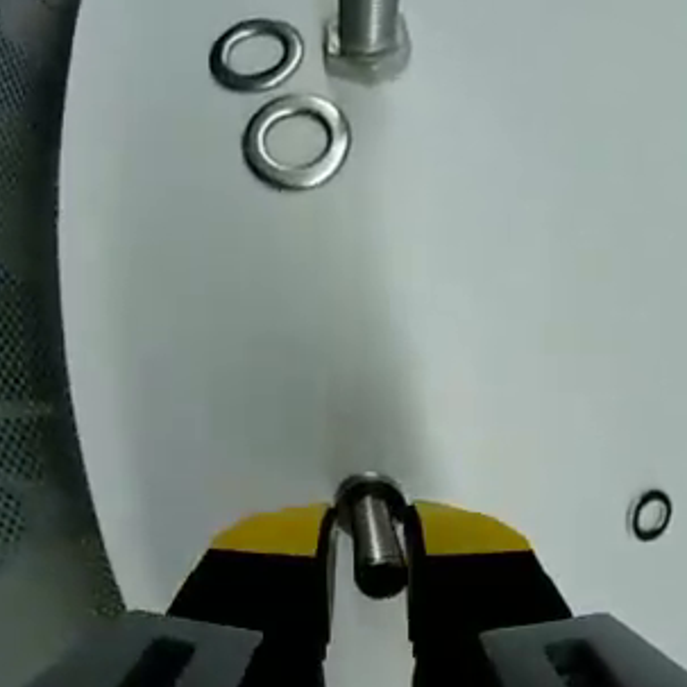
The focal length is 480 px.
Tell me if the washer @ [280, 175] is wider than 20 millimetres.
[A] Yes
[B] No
A
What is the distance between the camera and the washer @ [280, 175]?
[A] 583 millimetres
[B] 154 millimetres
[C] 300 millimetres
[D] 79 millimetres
B
